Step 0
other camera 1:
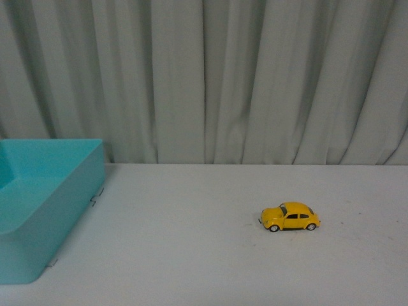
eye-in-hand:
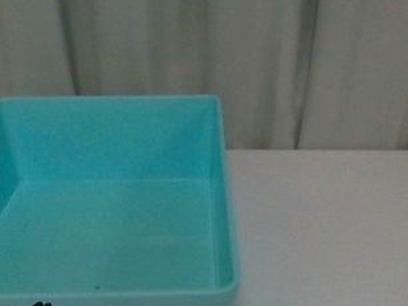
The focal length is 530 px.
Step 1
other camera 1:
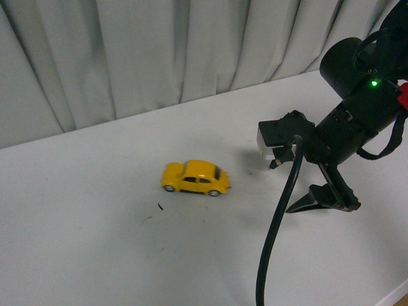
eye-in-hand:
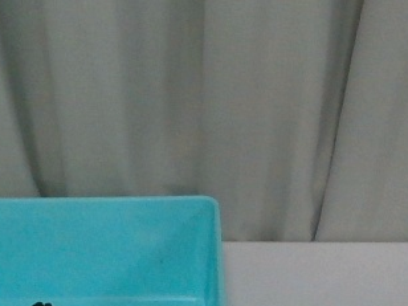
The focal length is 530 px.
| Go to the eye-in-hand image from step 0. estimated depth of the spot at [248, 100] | 63cm |
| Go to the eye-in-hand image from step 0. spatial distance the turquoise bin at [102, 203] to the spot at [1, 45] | 21cm |
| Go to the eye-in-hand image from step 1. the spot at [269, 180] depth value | 50cm |
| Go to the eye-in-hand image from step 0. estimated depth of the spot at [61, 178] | 62cm |
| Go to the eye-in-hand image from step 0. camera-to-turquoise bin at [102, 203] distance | 59cm |
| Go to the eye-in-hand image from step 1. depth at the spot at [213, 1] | 41cm |
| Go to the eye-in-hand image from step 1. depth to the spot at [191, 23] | 44cm |
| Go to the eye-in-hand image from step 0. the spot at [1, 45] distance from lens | 61cm |
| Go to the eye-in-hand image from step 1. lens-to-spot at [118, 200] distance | 42cm |
